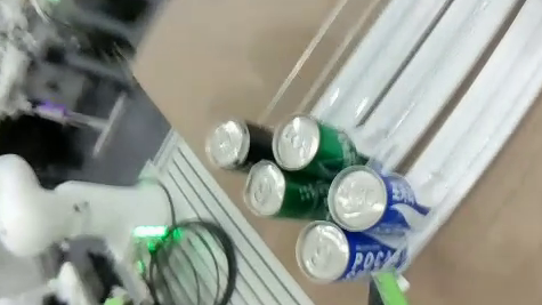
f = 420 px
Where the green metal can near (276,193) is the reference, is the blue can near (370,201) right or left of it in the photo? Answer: right
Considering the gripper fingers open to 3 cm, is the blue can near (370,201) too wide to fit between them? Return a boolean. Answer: true
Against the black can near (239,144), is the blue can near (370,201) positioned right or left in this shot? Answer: right
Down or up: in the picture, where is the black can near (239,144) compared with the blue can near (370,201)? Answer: up
